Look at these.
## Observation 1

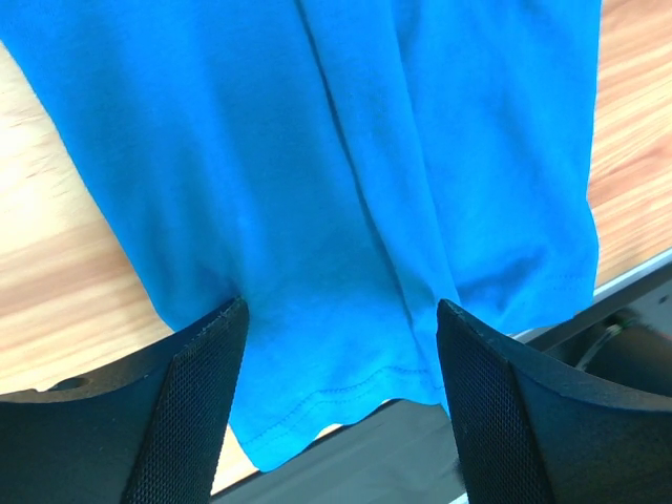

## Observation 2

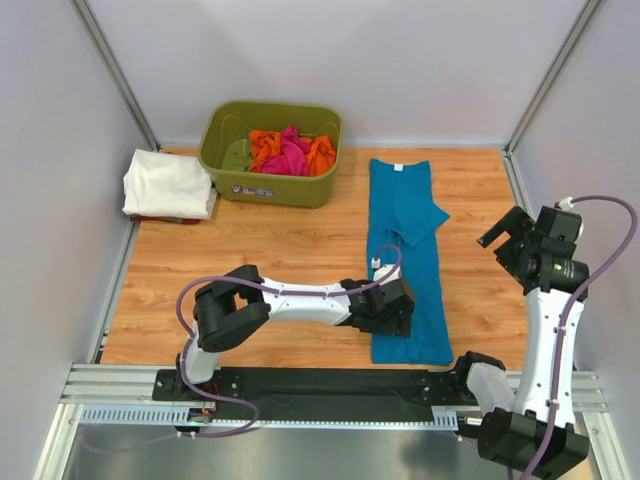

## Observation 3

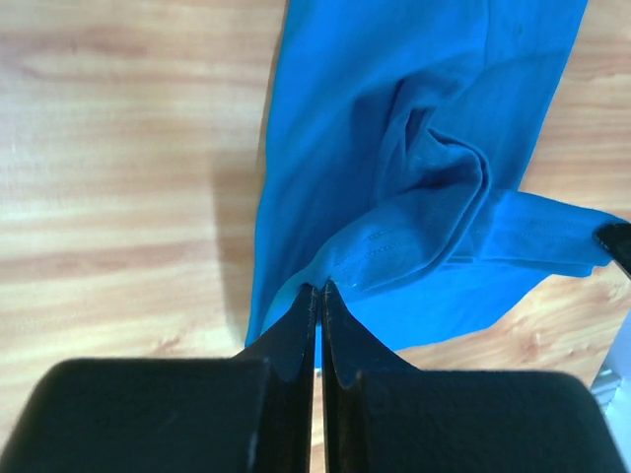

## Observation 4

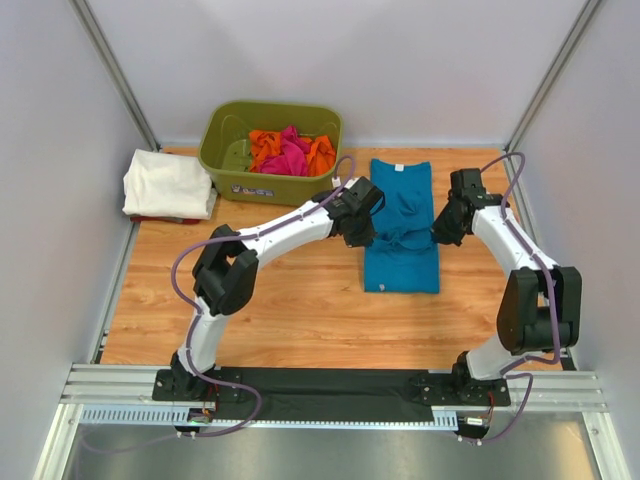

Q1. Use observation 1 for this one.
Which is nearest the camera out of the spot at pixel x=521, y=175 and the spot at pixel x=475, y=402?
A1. The spot at pixel x=475, y=402

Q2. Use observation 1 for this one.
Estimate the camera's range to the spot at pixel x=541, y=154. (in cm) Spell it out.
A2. Sixteen centimetres

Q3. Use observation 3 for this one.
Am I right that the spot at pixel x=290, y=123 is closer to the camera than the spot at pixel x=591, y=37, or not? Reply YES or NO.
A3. YES

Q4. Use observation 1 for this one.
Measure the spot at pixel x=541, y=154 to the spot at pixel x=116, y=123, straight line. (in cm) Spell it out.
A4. Fifteen centimetres

